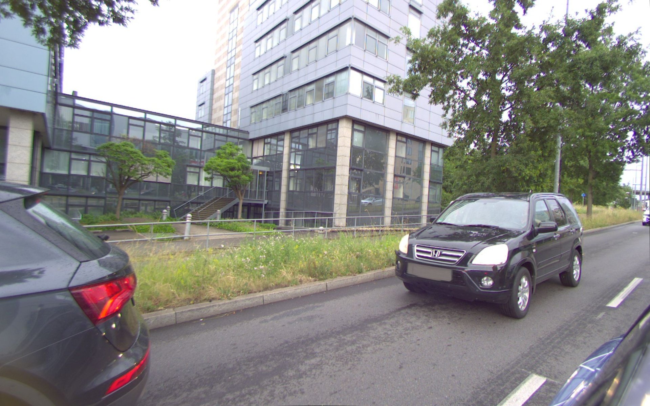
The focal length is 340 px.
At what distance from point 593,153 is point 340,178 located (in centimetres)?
1723

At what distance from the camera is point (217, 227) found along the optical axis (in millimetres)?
24516

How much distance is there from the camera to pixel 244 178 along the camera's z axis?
2545 centimetres

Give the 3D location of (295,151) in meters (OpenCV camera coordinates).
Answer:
(-2.15, -4.00, 29.03)

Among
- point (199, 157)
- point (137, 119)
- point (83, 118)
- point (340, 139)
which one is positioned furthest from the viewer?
point (199, 157)

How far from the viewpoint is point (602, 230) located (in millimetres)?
17324

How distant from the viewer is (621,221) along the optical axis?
23.1m

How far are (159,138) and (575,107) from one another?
3537cm

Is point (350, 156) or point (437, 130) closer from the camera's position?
point (350, 156)

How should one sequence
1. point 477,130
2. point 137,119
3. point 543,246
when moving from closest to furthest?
point 543,246 → point 477,130 → point 137,119

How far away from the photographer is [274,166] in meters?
31.9

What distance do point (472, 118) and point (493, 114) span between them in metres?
0.83

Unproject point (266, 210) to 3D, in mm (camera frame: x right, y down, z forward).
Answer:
(-4577, 971, 28349)

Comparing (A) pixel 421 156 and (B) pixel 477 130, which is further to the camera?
(A) pixel 421 156

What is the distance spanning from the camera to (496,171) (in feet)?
39.5

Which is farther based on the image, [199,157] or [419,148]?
[199,157]

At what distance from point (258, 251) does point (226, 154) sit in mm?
20890

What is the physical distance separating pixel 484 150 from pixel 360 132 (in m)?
11.9

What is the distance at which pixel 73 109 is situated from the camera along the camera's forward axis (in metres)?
26.2

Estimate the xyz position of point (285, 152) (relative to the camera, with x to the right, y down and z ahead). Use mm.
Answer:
(-3199, -4087, 30257)

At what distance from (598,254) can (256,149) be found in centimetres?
2977

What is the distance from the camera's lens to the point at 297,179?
3013 centimetres

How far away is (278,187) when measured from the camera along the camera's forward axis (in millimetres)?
32819
